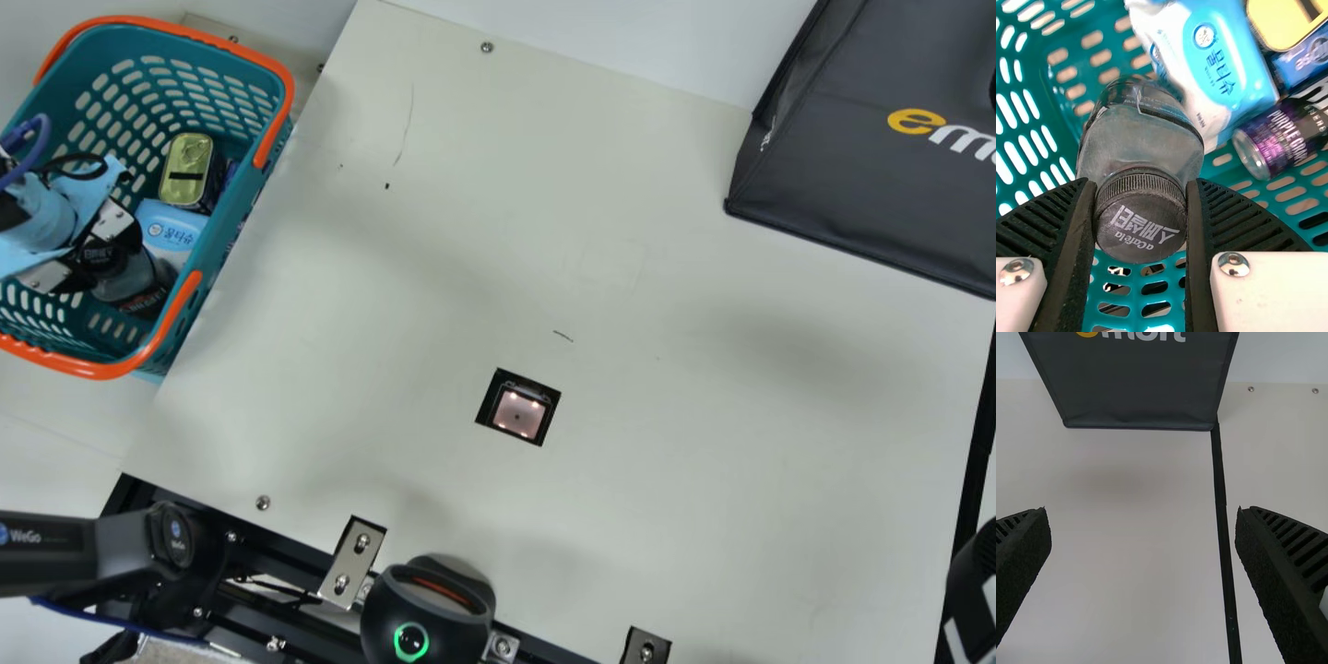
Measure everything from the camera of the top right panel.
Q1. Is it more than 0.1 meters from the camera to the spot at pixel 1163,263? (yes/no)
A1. Yes.

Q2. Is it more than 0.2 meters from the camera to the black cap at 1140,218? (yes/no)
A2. No.

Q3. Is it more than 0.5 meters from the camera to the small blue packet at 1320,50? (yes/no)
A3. No.

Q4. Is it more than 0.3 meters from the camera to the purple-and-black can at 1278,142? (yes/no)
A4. No.

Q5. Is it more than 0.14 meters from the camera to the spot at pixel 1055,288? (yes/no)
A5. No.

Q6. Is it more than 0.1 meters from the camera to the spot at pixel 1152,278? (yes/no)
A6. Yes.

